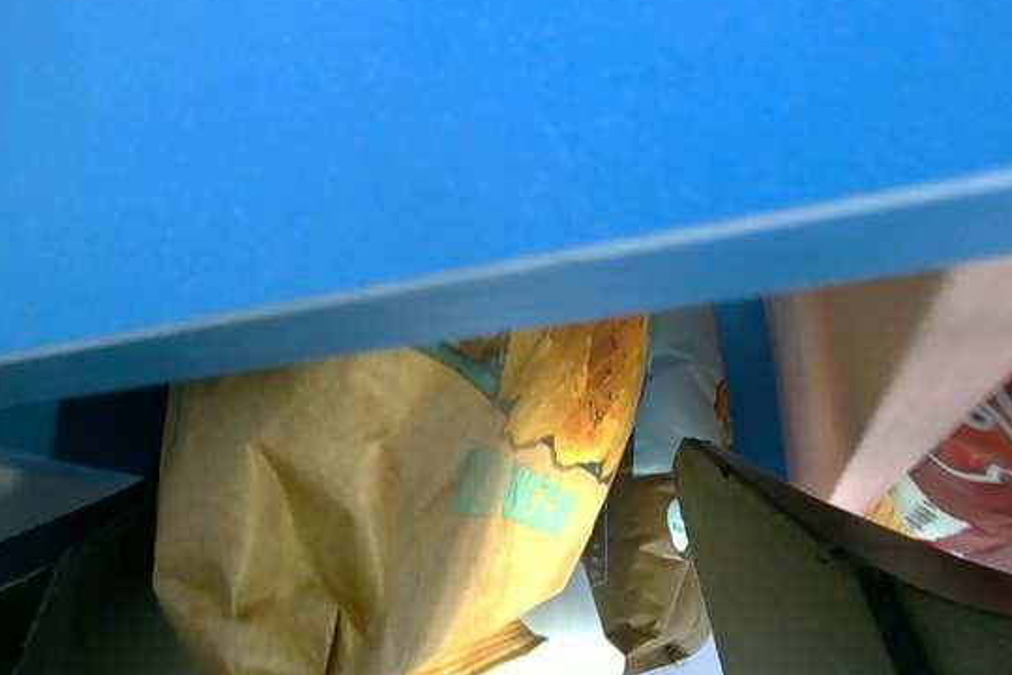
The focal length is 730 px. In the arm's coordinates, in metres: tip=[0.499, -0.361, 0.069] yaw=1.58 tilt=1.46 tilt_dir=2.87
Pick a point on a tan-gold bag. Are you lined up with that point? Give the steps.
Tan-gold bag: pixel (368, 512)
Going straight down, the gripper lands at: (467, 463)
Gap right in the image: about -0.049 m
Gap up in the image: about -0.021 m
Image right, in the arm's axes = (cos(yaw), sin(yaw)) = (cos(1.58), sin(1.58)) = (-0.009, 1.000)
Image up, in the arm's axes = (-sin(yaw), cos(yaw)) = (-1.000, -0.009)
Move = gap right * image right + gap up * image up = -0.049 * (-0.009, 1.000) + (-0.021) * (-1.000, -0.009) = (0.021, -0.049) m
Target = tip + move = (0.499, -0.361) + (0.021, -0.049) = (0.520, -0.410) m
Distance to move = sqrt(0.021^2 + (-0.049)^2) = 0.053 m
Lined up (within 0.02 m)? 0.053 >= 0.02, so no
